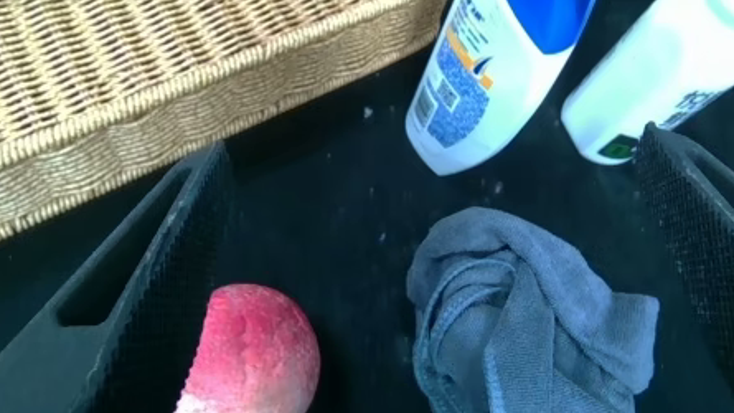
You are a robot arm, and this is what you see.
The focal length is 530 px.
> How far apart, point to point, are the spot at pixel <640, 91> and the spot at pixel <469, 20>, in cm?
That's roughly 11.6 cm.
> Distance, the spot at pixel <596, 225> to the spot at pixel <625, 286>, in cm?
That's roughly 3.9 cm.
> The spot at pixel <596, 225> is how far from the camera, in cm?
About 32.0 cm from the camera.
